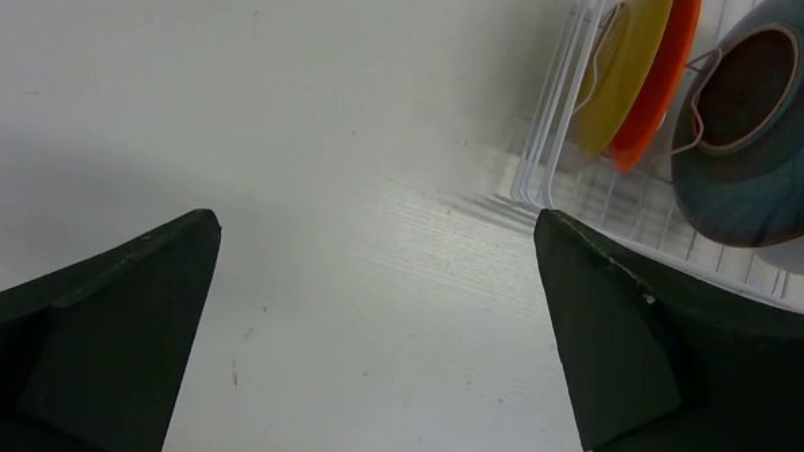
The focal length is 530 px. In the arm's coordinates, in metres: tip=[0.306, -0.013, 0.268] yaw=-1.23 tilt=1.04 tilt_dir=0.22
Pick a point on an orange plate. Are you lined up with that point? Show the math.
Orange plate: pixel (663, 82)
Spot straight below the gripper: (318, 233)
Offset right in the image ~ 0.203 m
Offset up in the image ~ 0.090 m
Image right, in the arm's axes = (cos(yaw), sin(yaw)) = (cos(-1.23), sin(-1.23)) = (0.334, -0.942)
Image up, in the arm's axes = (-sin(yaw), cos(yaw)) = (0.942, 0.334)
Move = offset right * image right + offset up * image up = 0.203 * (0.334, -0.942) + 0.090 * (0.942, 0.334) = (0.153, -0.161) m
New position = tip + move = (0.306, -0.013) + (0.153, -0.161) = (0.459, -0.174) m
Length of the move = sqrt(0.153**2 + (-0.161)**2) = 0.222 m
Lined up (within 0.02 m)? 0.222 >= 0.02, so no
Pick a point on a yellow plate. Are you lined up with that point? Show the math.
Yellow plate: pixel (628, 55)
Spot straight below the gripper: (318, 233)
Offset right in the image ~ 0.185 m
Offset up in the image ~ 0.109 m
Image right, in the arm's axes = (cos(yaw), sin(yaw)) = (cos(-1.23), sin(-1.23)) = (0.334, -0.942)
Image up, in the arm's axes = (-sin(yaw), cos(yaw)) = (0.942, 0.334)
Move = offset right * image right + offset up * image up = 0.185 * (0.334, -0.942) + 0.109 * (0.942, 0.334) = (0.164, -0.138) m
New position = tip + move = (0.306, -0.013) + (0.164, -0.138) = (0.470, -0.151) m
Length of the move = sqrt(0.164**2 + (-0.138)**2) = 0.214 m
Lined up (within 0.02 m)? 0.214 >= 0.02, so no
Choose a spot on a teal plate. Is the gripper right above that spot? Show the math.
Teal plate: pixel (754, 136)
Spot straight below the gripper: (318, 233)
Offset right in the image ~ 0.272 m
Offset up in the image ~ 0.060 m
Image right, in the arm's axes = (cos(yaw), sin(yaw)) = (cos(-1.23), sin(-1.23)) = (0.334, -0.942)
Image up, in the arm's axes = (-sin(yaw), cos(yaw)) = (0.942, 0.334)
Move = offset right * image right + offset up * image up = 0.272 * (0.334, -0.942) + 0.060 * (0.942, 0.334) = (0.147, -0.236) m
New position = tip + move = (0.306, -0.013) + (0.147, -0.236) = (0.453, -0.249) m
Length of the move = sqrt(0.147**2 + (-0.236)**2) = 0.278 m
Lined up (within 0.02 m)? 0.278 >= 0.02, so no
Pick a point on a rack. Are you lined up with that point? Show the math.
Rack: pixel (573, 35)
Spot straight below the gripper: (318, 233)
Offset right in the image ~ 0.218 m
Offset up in the image ~ 0.173 m
Image right, in the arm's axes = (cos(yaw), sin(yaw)) = (cos(-1.23), sin(-1.23)) = (0.334, -0.942)
Image up, in the arm's axes = (-sin(yaw), cos(yaw)) = (0.942, 0.334)
Move = offset right * image right + offset up * image up = 0.218 * (0.334, -0.942) + 0.173 * (0.942, 0.334) = (0.236, -0.148) m
New position = tip + move = (0.306, -0.013) + (0.236, -0.148) = (0.542, -0.161) m
Length of the move = sqrt(0.236**2 + (-0.148)**2) = 0.279 m
Lined up (within 0.02 m)? 0.279 >= 0.02, so no
